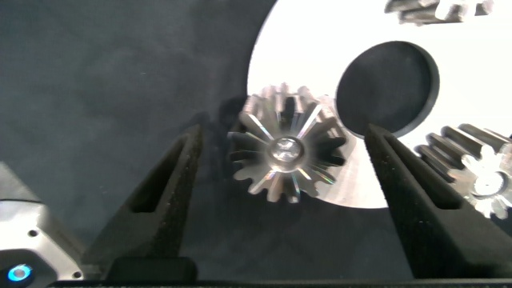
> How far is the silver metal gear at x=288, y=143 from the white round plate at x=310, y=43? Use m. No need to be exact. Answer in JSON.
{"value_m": 0.05}
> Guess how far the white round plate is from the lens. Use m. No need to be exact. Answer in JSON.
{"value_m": 0.12}
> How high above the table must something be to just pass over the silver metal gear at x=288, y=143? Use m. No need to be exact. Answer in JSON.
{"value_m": 0.04}
